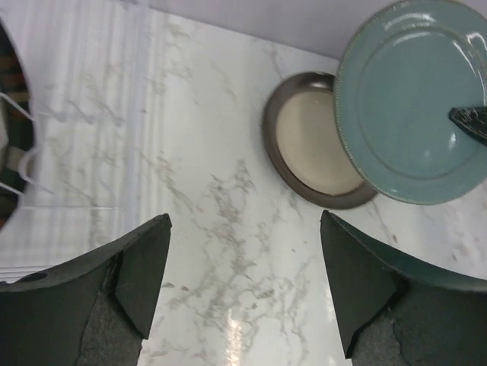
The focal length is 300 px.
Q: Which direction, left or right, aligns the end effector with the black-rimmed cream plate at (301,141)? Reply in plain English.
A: Relative to the end effector, the black-rimmed cream plate at (301,141) falls on the right.
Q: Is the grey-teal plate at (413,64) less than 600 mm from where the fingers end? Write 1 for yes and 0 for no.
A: 1
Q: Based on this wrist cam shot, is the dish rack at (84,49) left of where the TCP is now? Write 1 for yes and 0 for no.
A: 1
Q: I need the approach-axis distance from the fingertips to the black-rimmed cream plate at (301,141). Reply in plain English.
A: Projected onto the approach axis, the distance from the fingertips to the black-rimmed cream plate at (301,141) comes to 269 mm.
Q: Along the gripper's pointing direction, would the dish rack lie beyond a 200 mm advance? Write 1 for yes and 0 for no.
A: 1
